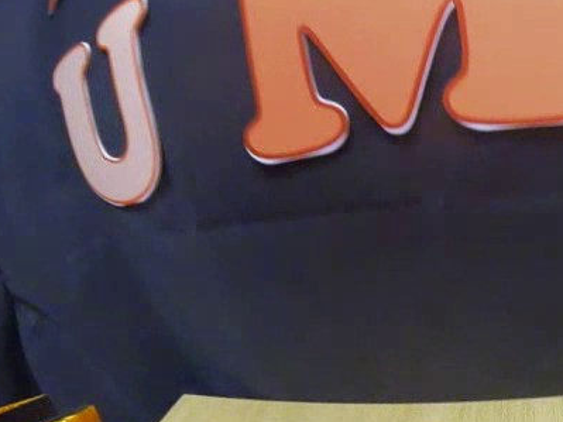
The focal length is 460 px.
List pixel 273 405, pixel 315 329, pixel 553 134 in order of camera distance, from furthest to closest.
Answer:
pixel 273 405 → pixel 315 329 → pixel 553 134

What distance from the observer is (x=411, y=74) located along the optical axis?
0.330 m

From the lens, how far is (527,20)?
268 millimetres

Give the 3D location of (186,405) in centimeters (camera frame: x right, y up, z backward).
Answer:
(-19.6, -34.8, -71.4)

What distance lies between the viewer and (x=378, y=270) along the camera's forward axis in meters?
0.422

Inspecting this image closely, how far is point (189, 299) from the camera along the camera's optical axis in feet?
1.937

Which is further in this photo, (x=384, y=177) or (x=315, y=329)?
(x=315, y=329)

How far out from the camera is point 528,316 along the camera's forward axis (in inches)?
14.28

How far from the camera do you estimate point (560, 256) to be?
0.321 m

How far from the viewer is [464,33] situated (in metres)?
0.297

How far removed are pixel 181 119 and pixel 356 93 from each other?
198 mm

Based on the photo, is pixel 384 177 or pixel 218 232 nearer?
pixel 384 177

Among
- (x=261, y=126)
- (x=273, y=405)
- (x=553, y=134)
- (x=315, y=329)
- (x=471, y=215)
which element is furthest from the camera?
(x=273, y=405)

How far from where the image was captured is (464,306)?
393mm

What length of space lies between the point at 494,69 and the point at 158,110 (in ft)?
1.111

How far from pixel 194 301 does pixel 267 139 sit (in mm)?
280

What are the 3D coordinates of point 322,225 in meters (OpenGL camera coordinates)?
(0.039, -0.015, -0.430)

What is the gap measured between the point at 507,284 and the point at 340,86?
24.7 cm

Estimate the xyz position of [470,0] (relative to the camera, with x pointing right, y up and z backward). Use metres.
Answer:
(0.115, 0.182, -0.285)

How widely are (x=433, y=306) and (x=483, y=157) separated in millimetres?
178

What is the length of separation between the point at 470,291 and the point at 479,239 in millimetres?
64

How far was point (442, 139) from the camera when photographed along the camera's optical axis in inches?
13.32
